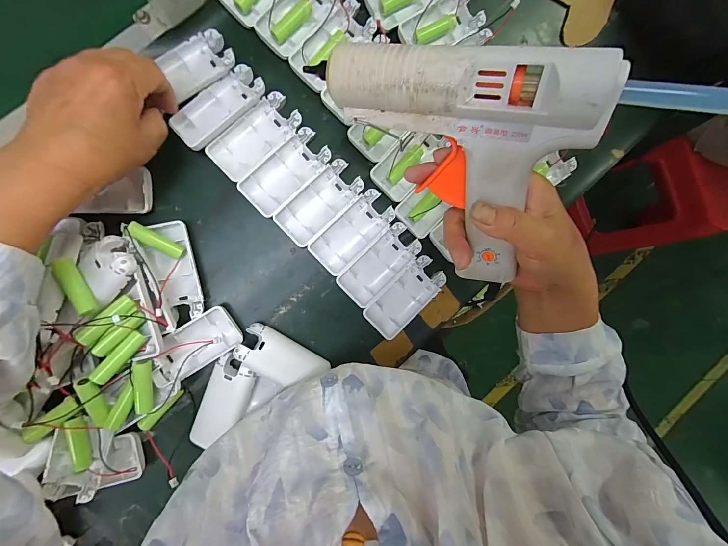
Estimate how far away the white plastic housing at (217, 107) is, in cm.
31.9
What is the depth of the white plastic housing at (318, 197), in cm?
34.2
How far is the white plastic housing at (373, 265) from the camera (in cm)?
35.5
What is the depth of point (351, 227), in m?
0.34
